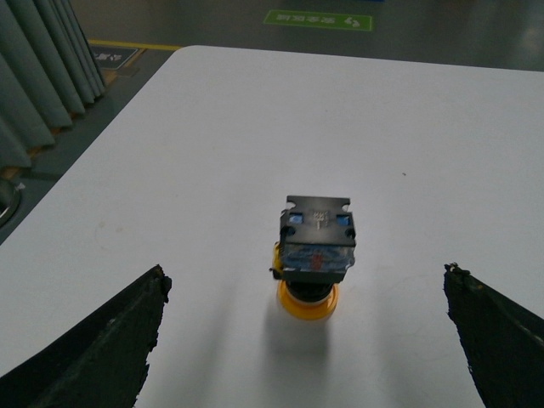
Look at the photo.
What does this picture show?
A small dark device with an orange-yellow round base sits on a pale tabletop between two black gripper fingers.
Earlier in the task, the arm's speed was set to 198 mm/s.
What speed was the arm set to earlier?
The arm's speed was set to 198 mm/s.
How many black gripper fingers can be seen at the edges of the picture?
Two.
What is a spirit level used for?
It is used to check whether a surface is level or upright.
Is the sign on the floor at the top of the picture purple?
No, it's green.
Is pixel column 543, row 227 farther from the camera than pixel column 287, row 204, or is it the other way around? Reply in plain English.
Between pixel column 543, row 227 and pixel column 287, row 204, the one lying at greater depth is pixel column 543, row 227.
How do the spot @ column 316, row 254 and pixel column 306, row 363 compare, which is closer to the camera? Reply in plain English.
Measured from the camera, the closer of the spot @ column 316, row 254 and pixel column 306, row 363 is the spot @ column 316, row 254.
